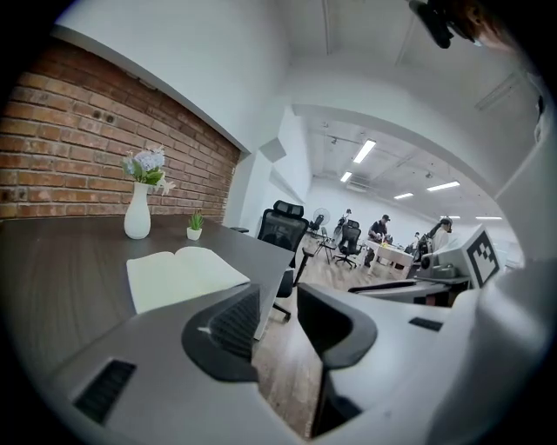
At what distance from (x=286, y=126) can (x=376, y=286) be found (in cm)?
158.5

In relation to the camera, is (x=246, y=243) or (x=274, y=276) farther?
(x=246, y=243)

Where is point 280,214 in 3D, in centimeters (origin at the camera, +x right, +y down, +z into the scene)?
(1.4, -10.1, 151.4)

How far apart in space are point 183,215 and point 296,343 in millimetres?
1350

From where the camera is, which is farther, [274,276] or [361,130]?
[361,130]

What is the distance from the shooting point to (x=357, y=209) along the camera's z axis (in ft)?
15.163

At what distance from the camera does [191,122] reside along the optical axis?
2.092 ft

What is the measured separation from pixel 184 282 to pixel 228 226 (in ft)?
3.598

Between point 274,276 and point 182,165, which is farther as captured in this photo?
point 182,165

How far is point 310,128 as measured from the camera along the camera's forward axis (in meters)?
2.770

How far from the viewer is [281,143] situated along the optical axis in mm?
1251

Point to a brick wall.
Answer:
(78, 147)

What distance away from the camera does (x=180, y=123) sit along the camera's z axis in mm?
580

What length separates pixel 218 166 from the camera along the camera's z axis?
1.037 meters

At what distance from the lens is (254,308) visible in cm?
9.0

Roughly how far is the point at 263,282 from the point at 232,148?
1.220m

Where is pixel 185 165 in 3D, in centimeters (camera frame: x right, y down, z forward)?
(-63.9, -39.3, 74.2)

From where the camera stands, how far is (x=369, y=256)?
10.982 ft
